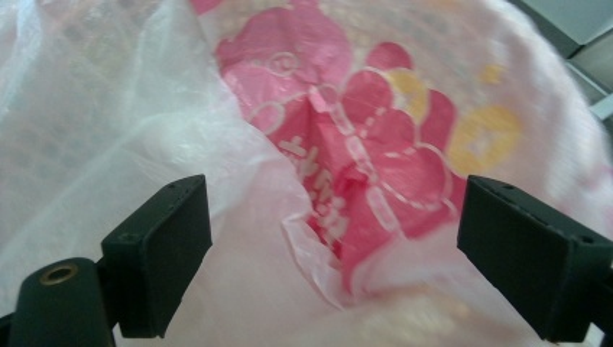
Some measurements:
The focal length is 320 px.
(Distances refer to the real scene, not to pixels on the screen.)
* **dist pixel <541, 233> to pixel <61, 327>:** 92 millimeters
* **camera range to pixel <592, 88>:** 1301 millimeters
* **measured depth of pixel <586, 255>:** 62 millimeters
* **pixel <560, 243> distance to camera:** 64 millimeters
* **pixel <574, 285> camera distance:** 64 millimeters
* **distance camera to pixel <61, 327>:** 48 millimeters
